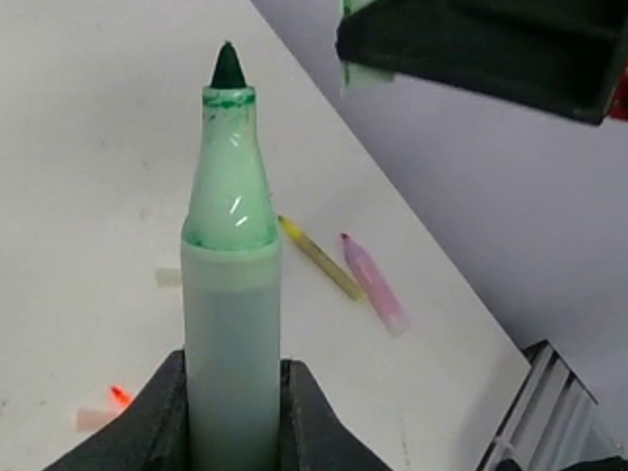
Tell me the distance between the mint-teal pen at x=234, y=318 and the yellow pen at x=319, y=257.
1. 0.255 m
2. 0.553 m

2

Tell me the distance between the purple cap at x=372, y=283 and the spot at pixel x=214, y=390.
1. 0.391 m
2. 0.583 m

2

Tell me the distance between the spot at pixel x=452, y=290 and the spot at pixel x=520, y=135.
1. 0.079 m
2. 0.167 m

2

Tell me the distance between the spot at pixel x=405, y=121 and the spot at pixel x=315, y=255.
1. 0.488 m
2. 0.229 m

2

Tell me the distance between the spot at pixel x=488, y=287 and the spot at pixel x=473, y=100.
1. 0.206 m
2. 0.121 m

1

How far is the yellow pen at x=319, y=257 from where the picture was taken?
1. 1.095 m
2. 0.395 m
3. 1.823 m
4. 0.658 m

4

